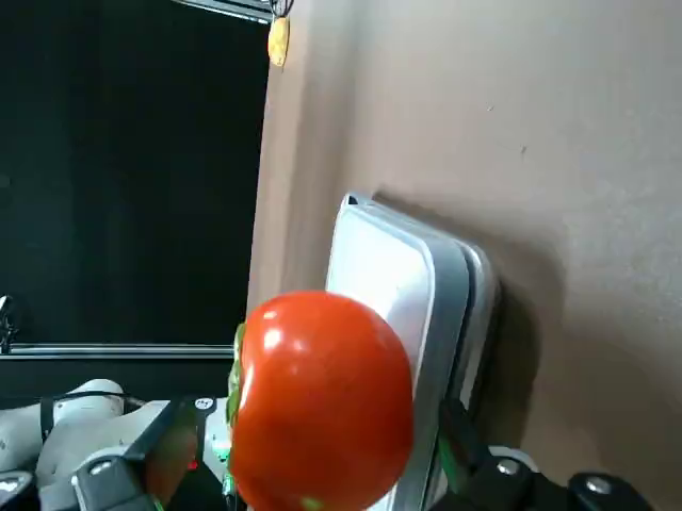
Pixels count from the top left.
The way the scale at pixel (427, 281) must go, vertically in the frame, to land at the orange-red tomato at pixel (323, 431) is down.
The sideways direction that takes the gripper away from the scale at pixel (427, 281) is left.
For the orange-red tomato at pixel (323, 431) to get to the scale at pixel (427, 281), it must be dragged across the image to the right.
